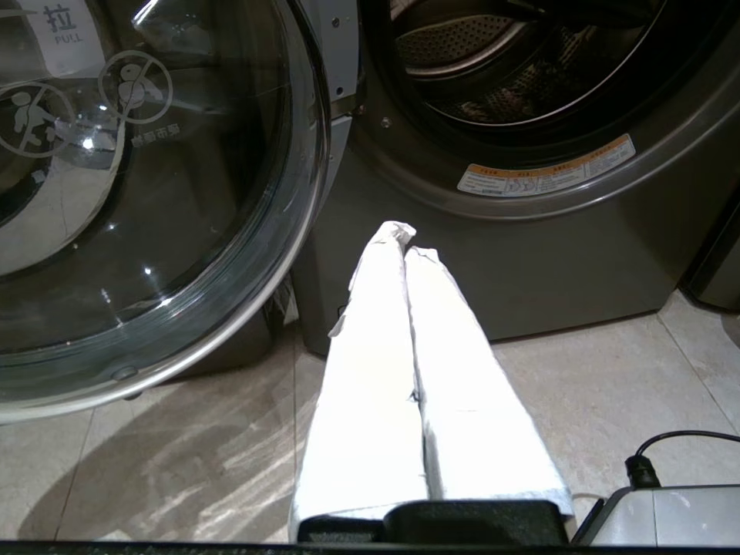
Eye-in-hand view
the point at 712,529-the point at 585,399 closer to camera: The point at 712,529
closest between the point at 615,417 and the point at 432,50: The point at 615,417
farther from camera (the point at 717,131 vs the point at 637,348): The point at 637,348
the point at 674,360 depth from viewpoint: 83 cm
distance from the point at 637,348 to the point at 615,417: 15 cm
